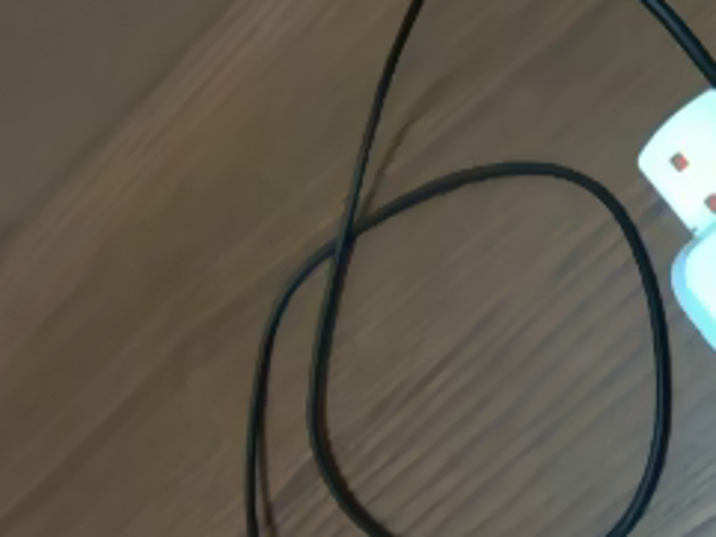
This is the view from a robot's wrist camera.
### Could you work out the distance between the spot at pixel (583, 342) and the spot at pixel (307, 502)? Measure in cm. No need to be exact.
Approximately 15 cm.

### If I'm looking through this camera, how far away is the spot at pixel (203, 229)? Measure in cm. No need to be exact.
Approximately 53 cm.

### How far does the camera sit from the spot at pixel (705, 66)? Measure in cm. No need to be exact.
Approximately 25 cm.

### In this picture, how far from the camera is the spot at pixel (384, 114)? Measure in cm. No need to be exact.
Approximately 48 cm.

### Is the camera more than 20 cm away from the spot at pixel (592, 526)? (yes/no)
Yes.

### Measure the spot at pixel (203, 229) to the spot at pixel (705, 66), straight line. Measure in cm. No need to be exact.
Approximately 33 cm.

